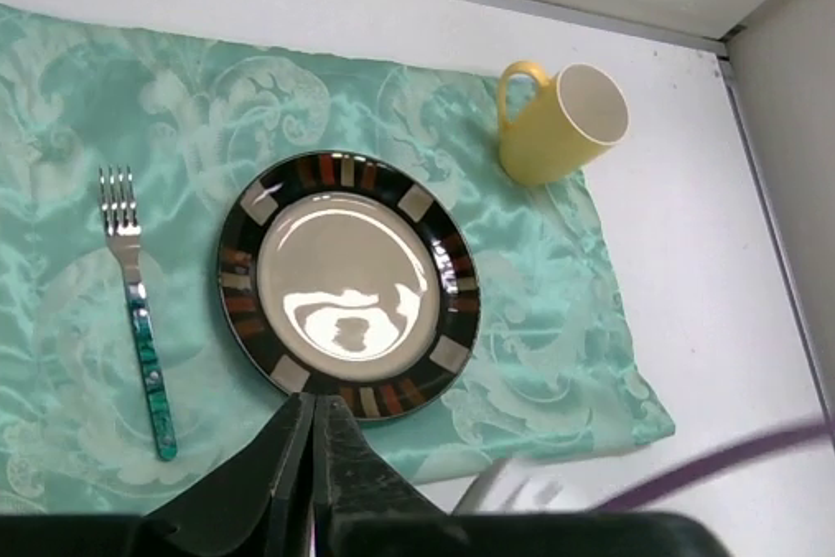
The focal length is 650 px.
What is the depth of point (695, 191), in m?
0.734
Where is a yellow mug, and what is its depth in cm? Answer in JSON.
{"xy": [573, 119], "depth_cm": 58.9}
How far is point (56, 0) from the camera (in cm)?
50.4
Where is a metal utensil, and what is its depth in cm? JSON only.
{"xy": [116, 185], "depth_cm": 47.7}
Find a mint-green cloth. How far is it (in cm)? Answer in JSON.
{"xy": [196, 112], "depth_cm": 51.4}
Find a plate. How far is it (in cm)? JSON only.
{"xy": [346, 276], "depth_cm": 52.8}
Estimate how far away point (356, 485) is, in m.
0.090
